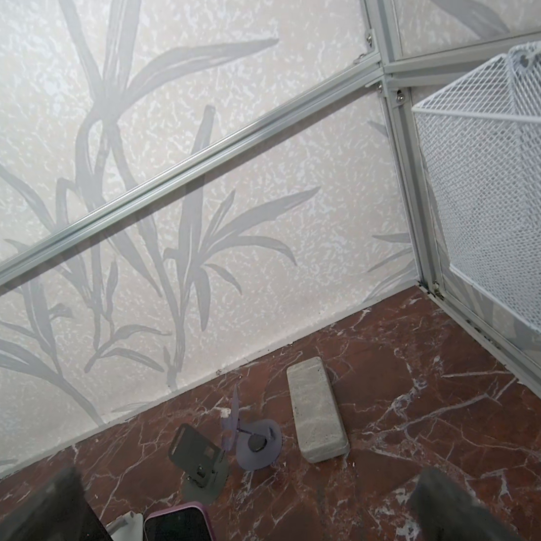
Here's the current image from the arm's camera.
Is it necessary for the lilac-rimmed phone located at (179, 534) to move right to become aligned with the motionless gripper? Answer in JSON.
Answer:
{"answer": true}
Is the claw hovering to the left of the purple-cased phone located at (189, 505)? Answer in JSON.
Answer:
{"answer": false}
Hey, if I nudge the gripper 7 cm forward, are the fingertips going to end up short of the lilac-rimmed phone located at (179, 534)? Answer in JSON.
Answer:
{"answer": true}
